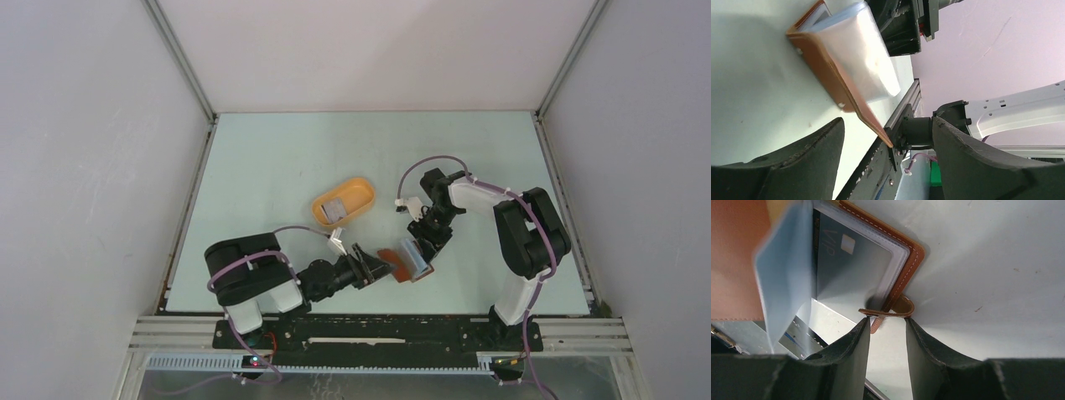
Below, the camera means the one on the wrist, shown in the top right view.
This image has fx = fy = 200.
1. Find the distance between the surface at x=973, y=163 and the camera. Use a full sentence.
Measured from the camera, the surface at x=973, y=163 is 76 millimetres away.
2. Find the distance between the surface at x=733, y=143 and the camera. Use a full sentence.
Measured from the camera, the surface at x=733, y=143 is 117 millimetres away.
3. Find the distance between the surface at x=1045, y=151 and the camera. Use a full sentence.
Measured from the camera, the surface at x=1045, y=151 is 661 millimetres away.
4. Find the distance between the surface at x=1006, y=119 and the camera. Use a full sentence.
Measured from the camera, the surface at x=1006, y=119 is 340 millimetres away.
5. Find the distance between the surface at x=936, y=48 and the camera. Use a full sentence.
Measured from the camera, the surface at x=936, y=48 is 666 millimetres away.
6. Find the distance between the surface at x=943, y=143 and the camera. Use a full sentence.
Measured from the camera, the surface at x=943, y=143 is 118 millimetres away.
